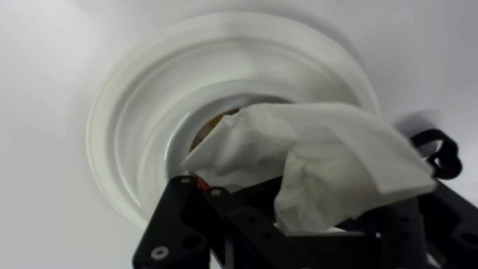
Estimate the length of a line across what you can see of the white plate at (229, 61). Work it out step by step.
Physical size ~ 14.0 cm
Edges: (89, 160), (333, 41)
Size in the image = sqrt((333 - 89)**2 + (160 - 41)**2) = 271 px
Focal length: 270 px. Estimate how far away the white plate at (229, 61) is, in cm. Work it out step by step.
Distance from the camera = focal length * physical size / size in the image = 270 * 14.0 / 271 = 13.9 cm
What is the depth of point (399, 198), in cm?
11.1
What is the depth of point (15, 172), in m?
0.162
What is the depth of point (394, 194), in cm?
11.1
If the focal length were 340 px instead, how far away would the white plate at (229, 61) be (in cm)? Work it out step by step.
Distance from the camera = focal length * physical size / size in the image = 340 * 14.0 / 271 = 17.6 cm
